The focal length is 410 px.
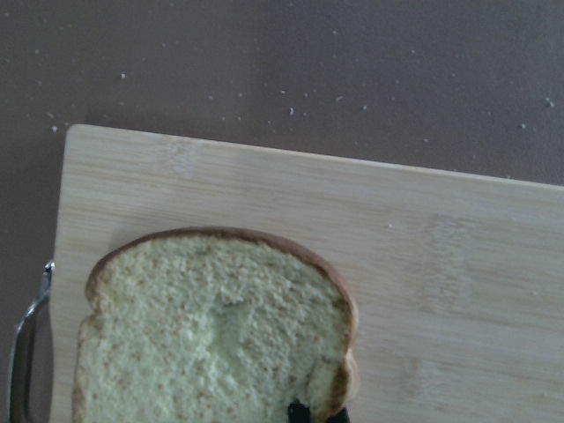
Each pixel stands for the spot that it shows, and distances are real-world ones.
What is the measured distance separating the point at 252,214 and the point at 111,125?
0.080 metres

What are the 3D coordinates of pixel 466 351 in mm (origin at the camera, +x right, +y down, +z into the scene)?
(71, 55, 157)

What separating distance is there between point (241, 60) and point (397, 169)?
8.2 cm

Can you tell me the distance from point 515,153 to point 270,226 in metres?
0.105

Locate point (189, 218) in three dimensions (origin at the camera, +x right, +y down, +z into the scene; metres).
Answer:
(-0.039, 0.003, 0.168)

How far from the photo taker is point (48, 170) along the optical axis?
0.190m

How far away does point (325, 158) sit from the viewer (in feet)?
0.537

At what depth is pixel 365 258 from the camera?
0.161 m

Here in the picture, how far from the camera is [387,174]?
0.161m

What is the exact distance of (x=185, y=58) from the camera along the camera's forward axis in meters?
0.180

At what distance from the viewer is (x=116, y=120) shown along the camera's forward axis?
0.185 m

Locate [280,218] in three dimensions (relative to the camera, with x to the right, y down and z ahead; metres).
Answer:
(-0.001, 0.004, 0.164)

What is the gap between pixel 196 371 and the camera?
6.08 inches

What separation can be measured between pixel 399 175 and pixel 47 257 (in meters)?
0.165

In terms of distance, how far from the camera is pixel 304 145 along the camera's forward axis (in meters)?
0.177

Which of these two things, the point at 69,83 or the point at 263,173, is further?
the point at 69,83

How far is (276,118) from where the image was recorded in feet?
0.582

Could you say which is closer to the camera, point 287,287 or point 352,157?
point 287,287

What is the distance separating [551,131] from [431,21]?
0.067 m

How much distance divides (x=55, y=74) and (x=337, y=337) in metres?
0.170
